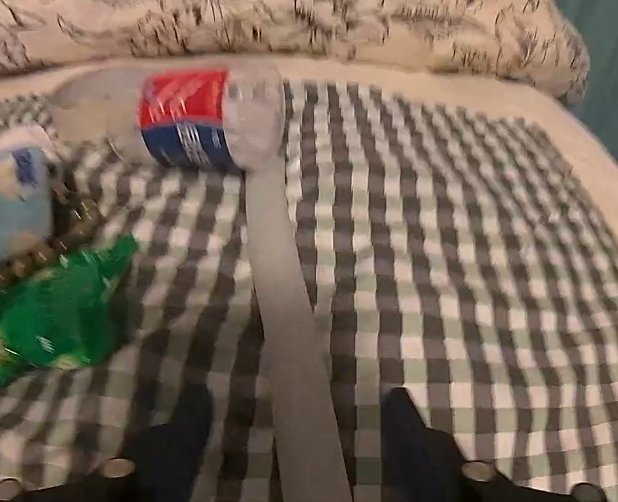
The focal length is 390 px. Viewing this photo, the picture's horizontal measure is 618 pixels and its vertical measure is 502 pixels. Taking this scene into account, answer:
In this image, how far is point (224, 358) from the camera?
14.3 centimetres

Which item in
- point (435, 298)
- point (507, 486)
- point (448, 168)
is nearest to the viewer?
point (507, 486)

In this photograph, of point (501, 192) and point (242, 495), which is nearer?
point (242, 495)

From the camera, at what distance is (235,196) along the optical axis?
0.678 feet

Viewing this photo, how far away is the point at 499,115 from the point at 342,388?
0.335 m

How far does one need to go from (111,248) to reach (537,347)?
7.93 inches

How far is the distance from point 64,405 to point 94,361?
0.80 inches

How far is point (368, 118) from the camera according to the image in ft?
0.881

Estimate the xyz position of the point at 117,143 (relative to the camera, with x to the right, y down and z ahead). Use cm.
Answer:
(-10.7, -6.3, 19.8)

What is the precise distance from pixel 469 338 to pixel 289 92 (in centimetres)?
21.3

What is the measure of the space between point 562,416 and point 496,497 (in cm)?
10.4

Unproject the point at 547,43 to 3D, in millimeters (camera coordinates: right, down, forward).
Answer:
(316, -286, 402)

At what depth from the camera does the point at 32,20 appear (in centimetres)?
29.1

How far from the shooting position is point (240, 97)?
0.172m

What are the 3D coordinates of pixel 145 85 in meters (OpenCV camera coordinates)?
(-0.084, -0.089, 0.182)

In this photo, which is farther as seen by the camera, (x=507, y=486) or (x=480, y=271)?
(x=480, y=271)

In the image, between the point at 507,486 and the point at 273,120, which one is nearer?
the point at 507,486

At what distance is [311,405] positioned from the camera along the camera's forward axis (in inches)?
5.17

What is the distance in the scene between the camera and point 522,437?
0.129 metres

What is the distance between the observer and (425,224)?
0.203 meters

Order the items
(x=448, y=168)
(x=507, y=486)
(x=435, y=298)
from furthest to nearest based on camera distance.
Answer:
(x=448, y=168)
(x=435, y=298)
(x=507, y=486)

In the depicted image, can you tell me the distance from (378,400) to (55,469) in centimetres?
12.0

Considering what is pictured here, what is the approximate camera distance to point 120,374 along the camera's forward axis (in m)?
0.123
